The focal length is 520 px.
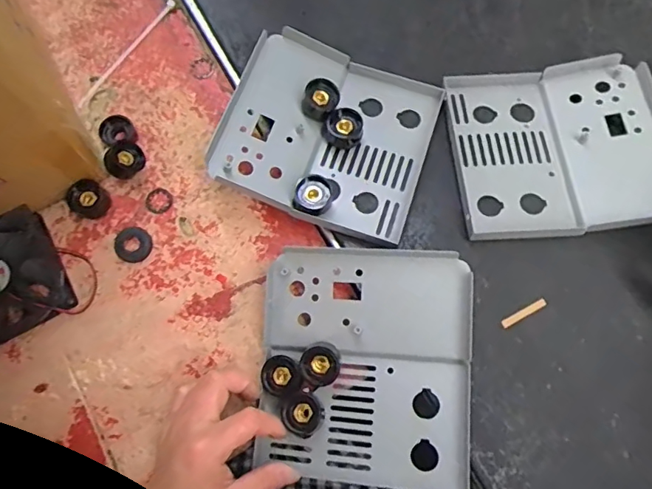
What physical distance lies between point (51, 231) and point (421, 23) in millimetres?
397

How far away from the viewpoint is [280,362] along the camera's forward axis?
1.318 feet

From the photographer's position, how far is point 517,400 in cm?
39.4

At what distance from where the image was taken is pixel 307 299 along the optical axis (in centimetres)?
41.9

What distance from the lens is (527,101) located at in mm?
473

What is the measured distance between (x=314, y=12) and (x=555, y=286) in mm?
326

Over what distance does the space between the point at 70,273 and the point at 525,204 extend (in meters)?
0.397

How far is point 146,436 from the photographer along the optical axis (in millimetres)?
413

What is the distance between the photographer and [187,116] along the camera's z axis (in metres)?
0.484

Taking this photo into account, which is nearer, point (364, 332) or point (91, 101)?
point (364, 332)

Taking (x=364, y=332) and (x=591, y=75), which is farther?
(x=591, y=75)

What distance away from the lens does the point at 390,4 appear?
496 millimetres

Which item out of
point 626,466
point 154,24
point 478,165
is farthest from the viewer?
point 154,24

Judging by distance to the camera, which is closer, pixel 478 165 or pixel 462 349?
pixel 462 349

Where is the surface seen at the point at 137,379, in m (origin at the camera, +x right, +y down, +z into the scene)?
(-0.157, 0.112, 0.427)

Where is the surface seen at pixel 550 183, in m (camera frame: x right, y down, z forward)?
(0.190, -0.052, 0.440)

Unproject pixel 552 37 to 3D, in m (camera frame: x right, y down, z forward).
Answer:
(0.217, -0.198, 0.498)

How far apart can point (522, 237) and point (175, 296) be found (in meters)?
0.293

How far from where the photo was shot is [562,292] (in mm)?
414

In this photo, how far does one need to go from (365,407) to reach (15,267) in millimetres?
314

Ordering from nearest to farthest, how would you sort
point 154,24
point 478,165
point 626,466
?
point 626,466 → point 478,165 → point 154,24

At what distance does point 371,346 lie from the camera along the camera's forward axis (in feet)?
1.334

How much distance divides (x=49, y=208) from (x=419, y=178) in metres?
0.332
